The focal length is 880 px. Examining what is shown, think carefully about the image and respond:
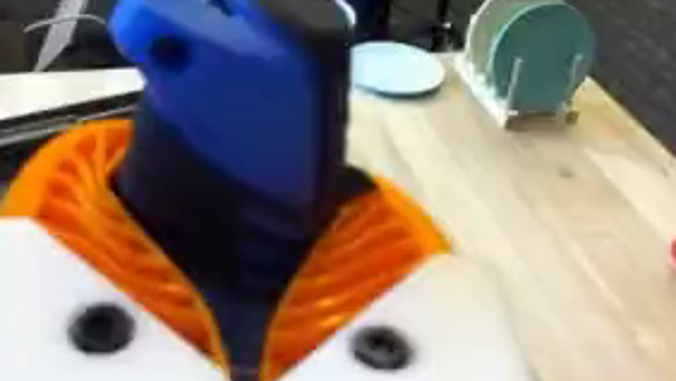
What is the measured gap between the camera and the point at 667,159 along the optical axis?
0.884 meters

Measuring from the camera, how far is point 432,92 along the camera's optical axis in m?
0.942

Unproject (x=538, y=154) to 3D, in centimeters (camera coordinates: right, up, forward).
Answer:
(18.9, 3.6, 87.0)

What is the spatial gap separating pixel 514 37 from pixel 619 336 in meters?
0.326

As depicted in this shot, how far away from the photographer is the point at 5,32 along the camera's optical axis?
1027mm

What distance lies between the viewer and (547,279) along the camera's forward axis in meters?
0.728

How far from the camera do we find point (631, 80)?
8.514 feet

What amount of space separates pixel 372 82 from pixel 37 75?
35.2 centimetres

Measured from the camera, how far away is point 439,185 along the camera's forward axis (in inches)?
31.96

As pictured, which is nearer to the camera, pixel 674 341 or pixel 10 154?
pixel 10 154

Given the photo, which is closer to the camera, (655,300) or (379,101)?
(655,300)

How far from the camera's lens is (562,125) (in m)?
0.913

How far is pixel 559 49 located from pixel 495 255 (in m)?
0.264

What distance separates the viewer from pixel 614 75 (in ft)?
8.522

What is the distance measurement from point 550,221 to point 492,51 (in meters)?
0.200

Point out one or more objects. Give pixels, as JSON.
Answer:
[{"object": "blue screwdriver", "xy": [226, 111]}]

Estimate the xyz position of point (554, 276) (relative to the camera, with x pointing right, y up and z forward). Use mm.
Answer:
(169, -66, 732)
